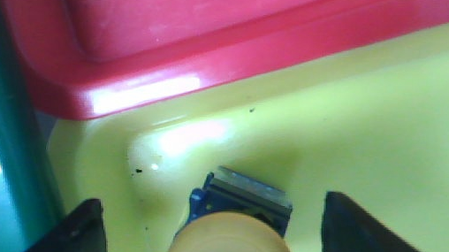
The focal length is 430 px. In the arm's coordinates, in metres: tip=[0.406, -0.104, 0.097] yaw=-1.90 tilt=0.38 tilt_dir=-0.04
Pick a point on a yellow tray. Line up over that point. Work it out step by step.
Yellow tray: at (387, 123)
Where the gripper would land: (224, 223)
Gap right in the image ~ 0.063 m
Gap up in the image ~ 0.025 m
Image right, in the arm's axes = (cos(yaw), sin(yaw)) = (cos(-1.90), sin(-1.90)) = (-0.323, -0.946)
Image up, in the arm's axes = (-sin(yaw), cos(yaw)) = (0.946, -0.323)
Move = gap right * image right + gap up * image up = 0.063 * (-0.323, -0.946) + 0.025 * (0.946, -0.323) = (0.003, -0.068) m
New position = tip + move = (0.406, -0.104) + (0.003, -0.068) = (0.409, -0.172) m
Distance to move = sqrt(0.003**2 + (-0.068)**2) = 0.068 m
Lined up before the move (within 0.02 m)? 0.068 >= 0.02, so no
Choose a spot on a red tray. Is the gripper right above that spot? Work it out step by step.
Red tray: at (154, 5)
Where the gripper would land: (224, 223)
Gap right in the image ~ -0.037 m
Gap up in the image ~ 0.079 m
Image right, in the arm's axes = (cos(yaw), sin(yaw)) = (cos(-1.90), sin(-1.90)) = (-0.323, -0.946)
Image up, in the arm's axes = (-sin(yaw), cos(yaw)) = (0.946, -0.323)
Move = gap right * image right + gap up * image up = -0.037 * (-0.323, -0.946) + 0.079 * (0.946, -0.323) = (0.087, 0.009) m
New position = tip + move = (0.406, -0.104) + (0.087, 0.009) = (0.493, -0.095) m
Distance to move = sqrt(0.087**2 + 0.009**2) = 0.087 m
Lined up (within 0.02 m)? 0.087 >= 0.02, so no
